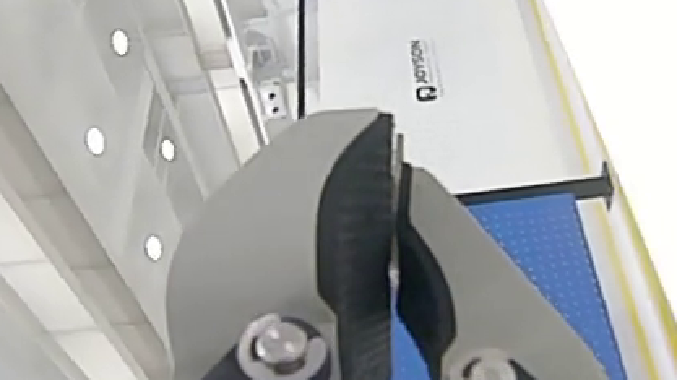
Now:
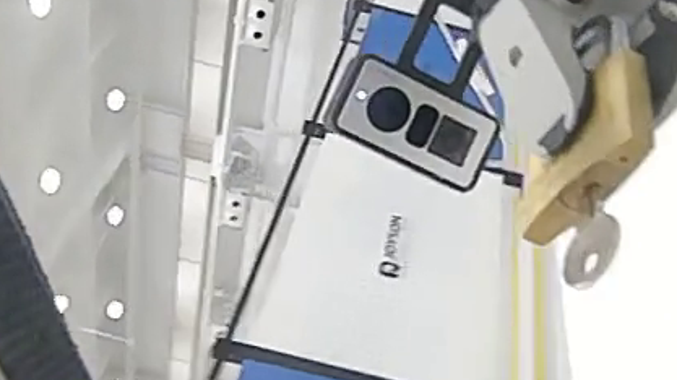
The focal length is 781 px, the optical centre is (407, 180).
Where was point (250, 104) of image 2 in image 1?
out of view
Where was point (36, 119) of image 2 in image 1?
[55, 90]
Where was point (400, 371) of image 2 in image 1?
[475, 185]
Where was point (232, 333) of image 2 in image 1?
hidden
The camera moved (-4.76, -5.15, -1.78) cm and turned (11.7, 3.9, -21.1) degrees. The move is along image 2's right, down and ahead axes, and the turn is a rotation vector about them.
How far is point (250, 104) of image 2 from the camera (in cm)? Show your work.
Match in image 1: out of view, so can't triangulate
Estimated depth ≈ 552.1 cm
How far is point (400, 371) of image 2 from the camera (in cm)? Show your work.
Match in image 1: (475, 185)
Lens distortion: small
Corrected for the turn = (475, 185) rotated by (-11.7, -3.9, 21.1) degrees = (388, 358)
Parallax in y = 358 - 371 = -13 px
Pixels from centre = 358 - 180 = 178 px
Depth = (focal length × move down - pixels from centre × move ahead) / parallax = (781 × (-5.15) - 178 × (-1.78)) / (-13) = (-4022.15 - (-316.84)) / (-13) = -3705.31 / (-13) = 285.0 cm
